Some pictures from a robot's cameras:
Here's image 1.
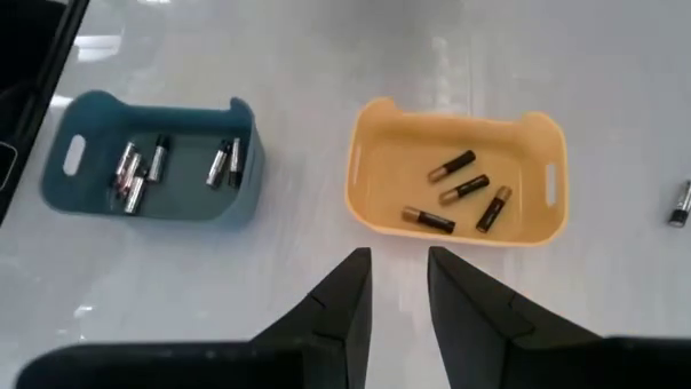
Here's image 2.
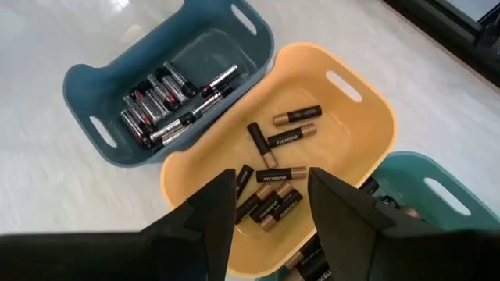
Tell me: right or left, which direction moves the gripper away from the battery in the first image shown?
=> left
